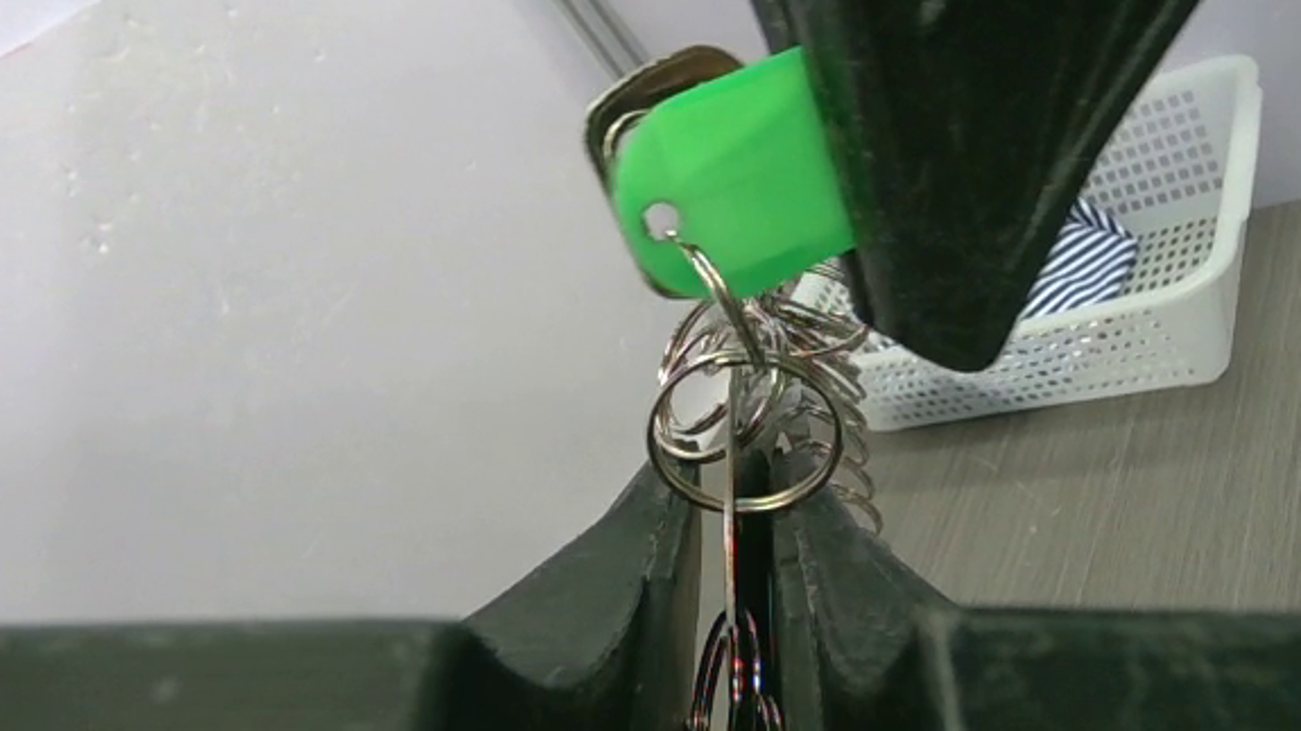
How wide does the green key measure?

About 2.3 cm across.

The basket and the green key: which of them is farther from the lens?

Looks like the basket.

